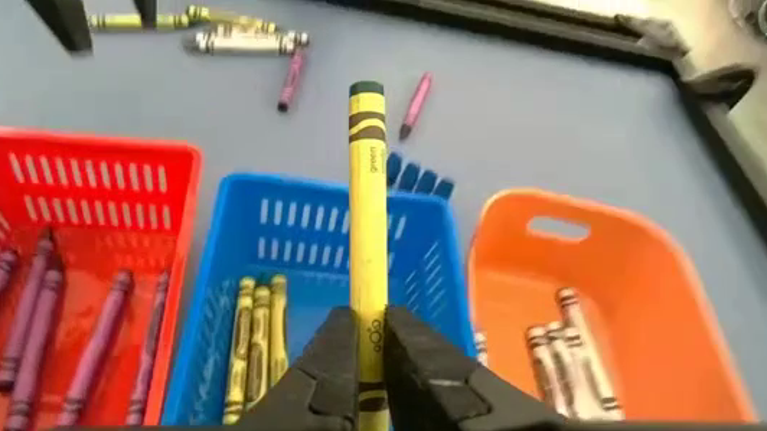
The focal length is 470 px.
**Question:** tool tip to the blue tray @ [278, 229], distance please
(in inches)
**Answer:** 5.7 in

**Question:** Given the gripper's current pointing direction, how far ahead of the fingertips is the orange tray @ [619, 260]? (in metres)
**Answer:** 0.142 m

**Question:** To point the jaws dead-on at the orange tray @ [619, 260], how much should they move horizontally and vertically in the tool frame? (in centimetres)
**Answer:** Right: 14.9 cm, down: 3.4 cm

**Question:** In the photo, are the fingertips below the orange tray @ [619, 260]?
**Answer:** Yes

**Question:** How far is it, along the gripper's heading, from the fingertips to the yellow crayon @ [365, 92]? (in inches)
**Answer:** 0.8 in

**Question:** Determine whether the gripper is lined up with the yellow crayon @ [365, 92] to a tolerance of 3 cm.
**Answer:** No

